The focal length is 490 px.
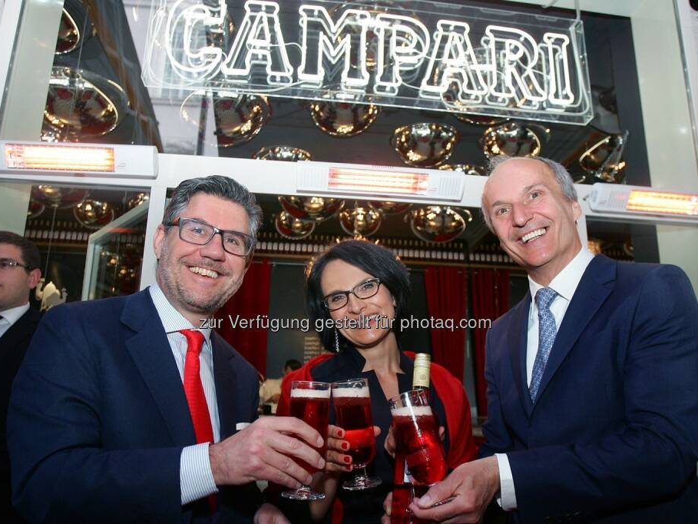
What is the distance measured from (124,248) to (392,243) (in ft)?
19.1

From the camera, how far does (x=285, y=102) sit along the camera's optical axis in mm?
3617

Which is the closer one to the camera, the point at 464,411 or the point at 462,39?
the point at 464,411

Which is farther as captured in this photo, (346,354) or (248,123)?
(248,123)

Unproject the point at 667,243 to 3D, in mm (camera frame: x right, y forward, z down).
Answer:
(2079, 3212, -118)

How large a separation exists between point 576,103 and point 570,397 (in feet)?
7.80

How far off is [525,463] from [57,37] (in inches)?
142

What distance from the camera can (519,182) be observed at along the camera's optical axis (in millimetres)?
1819

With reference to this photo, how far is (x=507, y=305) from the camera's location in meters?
7.89

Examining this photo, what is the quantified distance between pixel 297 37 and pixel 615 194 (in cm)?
217

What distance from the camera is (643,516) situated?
4.52 ft

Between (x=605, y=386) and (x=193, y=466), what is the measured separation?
116cm

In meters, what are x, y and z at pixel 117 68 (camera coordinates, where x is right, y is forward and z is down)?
(-1.51, 3.24, -1.26)

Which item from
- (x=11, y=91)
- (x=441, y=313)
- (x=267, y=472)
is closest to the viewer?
(x=267, y=472)

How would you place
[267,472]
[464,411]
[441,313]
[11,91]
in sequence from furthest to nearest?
[441,313] > [11,91] > [464,411] > [267,472]

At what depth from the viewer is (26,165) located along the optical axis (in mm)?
2608

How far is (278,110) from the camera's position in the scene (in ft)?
11.9

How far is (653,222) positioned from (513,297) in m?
5.45

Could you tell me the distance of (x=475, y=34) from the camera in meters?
3.23

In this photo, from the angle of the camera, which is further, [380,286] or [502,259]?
[502,259]

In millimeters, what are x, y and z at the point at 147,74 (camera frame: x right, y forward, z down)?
(-1188, 2930, -1104)

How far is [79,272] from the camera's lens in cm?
268

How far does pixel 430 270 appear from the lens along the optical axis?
8209 mm
